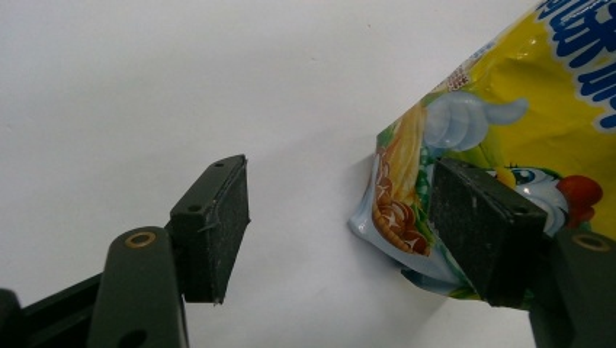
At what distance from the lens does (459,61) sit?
0.888ft

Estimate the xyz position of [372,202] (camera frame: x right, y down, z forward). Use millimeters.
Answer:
(32, 14, 158)

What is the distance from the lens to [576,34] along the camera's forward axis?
100 millimetres

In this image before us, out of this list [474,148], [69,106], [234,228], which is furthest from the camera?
[69,106]

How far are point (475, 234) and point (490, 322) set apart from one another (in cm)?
13.5

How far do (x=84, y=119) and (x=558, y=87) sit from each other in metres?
0.20

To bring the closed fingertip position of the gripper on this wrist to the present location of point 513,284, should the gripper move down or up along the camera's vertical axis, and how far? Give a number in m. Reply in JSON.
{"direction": "down", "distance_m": 0.024}

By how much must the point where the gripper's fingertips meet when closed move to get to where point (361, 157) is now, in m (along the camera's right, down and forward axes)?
(0.023, -0.012, 0.085)

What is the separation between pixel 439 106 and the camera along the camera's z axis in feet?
0.43

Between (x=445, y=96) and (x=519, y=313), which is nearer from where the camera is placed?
(x=445, y=96)

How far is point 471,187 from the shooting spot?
82 mm

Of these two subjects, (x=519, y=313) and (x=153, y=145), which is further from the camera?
(x=519, y=313)

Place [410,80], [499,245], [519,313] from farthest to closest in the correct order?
[410,80] → [519,313] → [499,245]

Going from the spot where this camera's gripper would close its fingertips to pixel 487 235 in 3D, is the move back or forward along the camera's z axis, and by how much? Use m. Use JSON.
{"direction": "back", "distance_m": 0.037}

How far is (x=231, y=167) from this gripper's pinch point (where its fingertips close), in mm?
37

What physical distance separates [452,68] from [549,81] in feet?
0.57

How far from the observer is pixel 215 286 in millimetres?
75

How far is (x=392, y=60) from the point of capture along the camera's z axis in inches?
9.60

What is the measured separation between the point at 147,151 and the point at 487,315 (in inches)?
8.11

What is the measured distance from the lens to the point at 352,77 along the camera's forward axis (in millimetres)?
222

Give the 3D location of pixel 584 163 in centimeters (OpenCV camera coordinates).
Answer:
(8.6, -0.3, 9.7)

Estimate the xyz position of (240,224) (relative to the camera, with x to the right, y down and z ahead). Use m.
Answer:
(-0.021, 0.016, 0.099)

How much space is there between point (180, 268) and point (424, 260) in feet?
0.35

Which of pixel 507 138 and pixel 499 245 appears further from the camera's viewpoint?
pixel 507 138

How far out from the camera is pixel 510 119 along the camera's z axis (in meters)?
0.11

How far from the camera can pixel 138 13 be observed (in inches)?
7.39

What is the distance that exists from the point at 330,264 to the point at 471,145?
0.288ft
